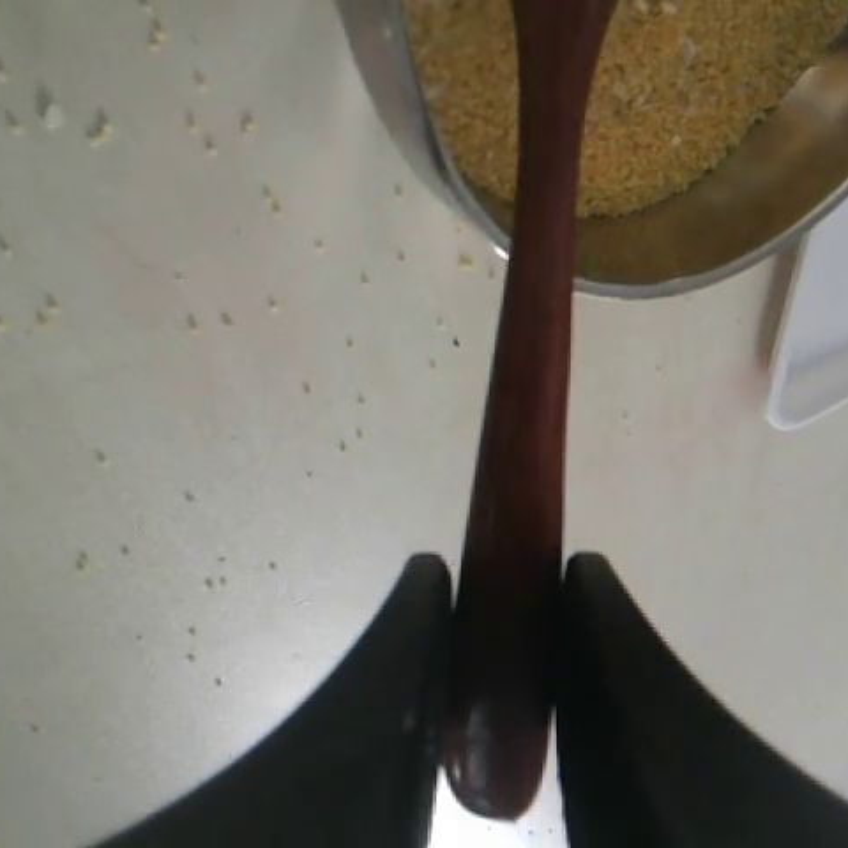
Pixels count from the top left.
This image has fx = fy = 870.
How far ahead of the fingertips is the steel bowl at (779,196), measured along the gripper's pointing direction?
That'd be 8.1 centimetres.

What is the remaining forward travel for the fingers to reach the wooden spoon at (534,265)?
It's 0.9 centimetres.

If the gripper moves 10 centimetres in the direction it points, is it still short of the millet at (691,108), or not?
No.

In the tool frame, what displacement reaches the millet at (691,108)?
It's 3.8 centimetres right, 6.3 centimetres up and 8.1 centimetres forward in the gripper's frame.

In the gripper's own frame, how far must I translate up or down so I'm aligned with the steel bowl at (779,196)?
You'd move 4.5 centimetres up.

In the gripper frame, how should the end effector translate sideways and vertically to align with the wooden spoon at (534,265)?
Move 0.4 centimetres right and 4.7 centimetres up.

